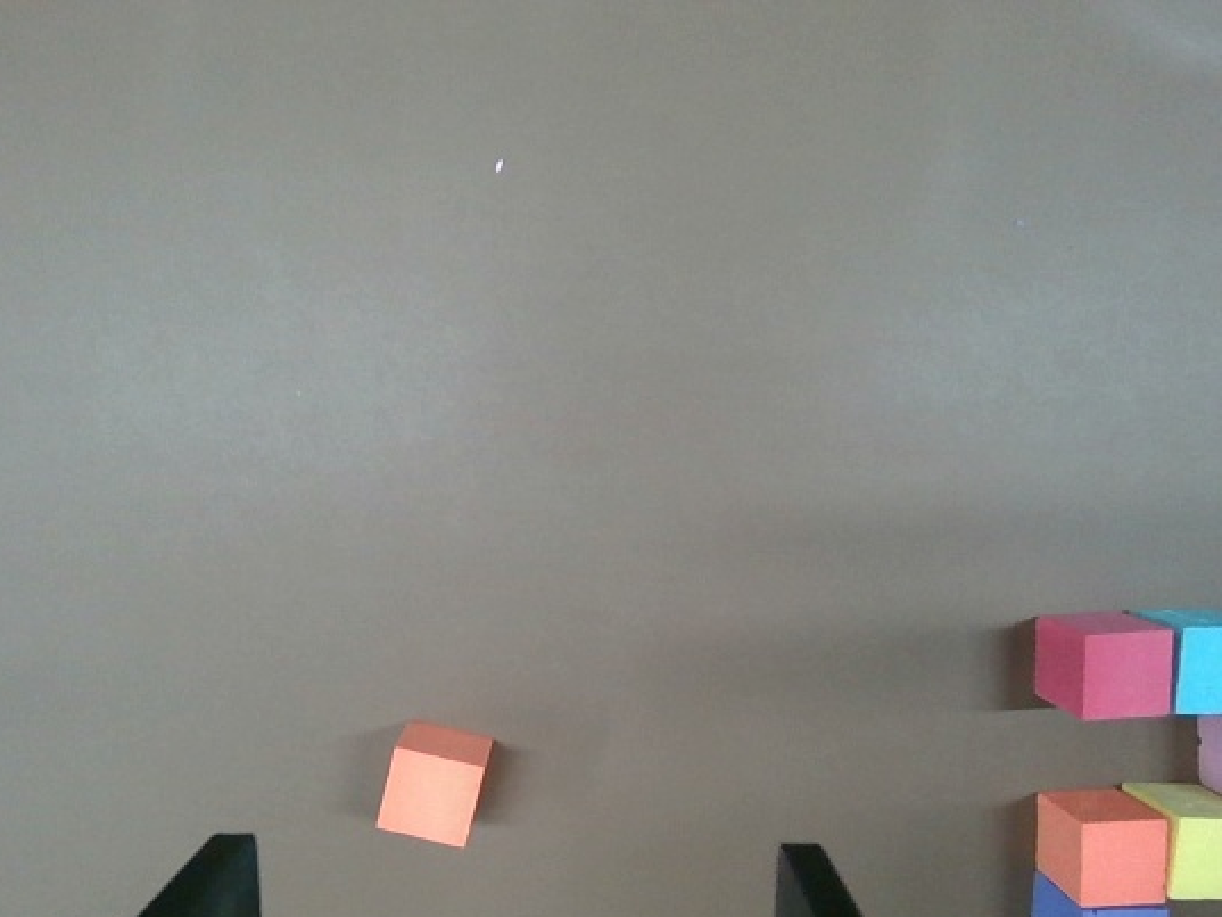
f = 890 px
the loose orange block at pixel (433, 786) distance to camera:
59.4 cm
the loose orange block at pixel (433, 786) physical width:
6.4 cm
